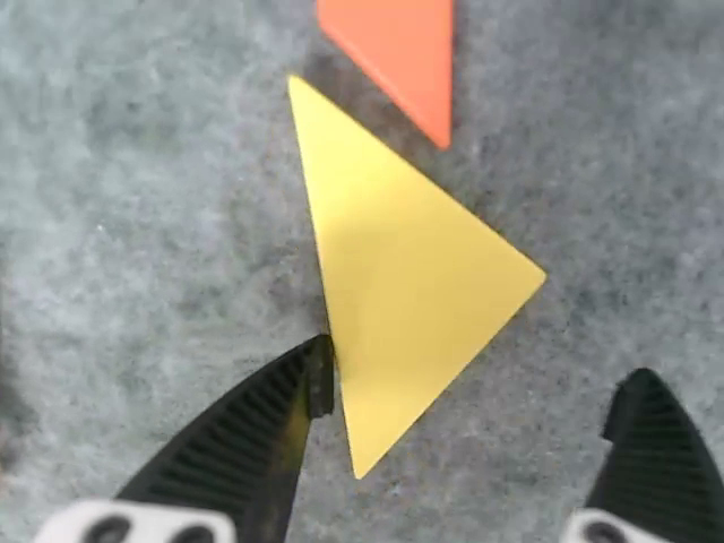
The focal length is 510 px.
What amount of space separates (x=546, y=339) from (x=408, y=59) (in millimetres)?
75

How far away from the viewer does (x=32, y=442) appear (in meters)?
0.13

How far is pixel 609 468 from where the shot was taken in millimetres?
85

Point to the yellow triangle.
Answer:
(402, 289)

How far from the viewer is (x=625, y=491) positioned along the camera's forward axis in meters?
0.08

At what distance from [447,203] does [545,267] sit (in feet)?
0.11

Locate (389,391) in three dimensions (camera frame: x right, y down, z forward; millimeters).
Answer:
(4, 28, 119)

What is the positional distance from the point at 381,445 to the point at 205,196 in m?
0.07

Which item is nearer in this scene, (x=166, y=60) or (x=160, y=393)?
(x=166, y=60)

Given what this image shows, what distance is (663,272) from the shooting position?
12.5 cm

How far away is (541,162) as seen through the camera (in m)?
0.11

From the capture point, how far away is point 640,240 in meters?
0.12

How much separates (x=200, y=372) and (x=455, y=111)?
0.09 m

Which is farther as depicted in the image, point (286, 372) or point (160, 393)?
point (160, 393)

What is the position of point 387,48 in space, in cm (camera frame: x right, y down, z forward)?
(0.3, -4.4, 10.1)

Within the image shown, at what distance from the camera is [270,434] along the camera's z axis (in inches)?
3.66

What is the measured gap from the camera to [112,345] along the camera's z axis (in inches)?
4.91
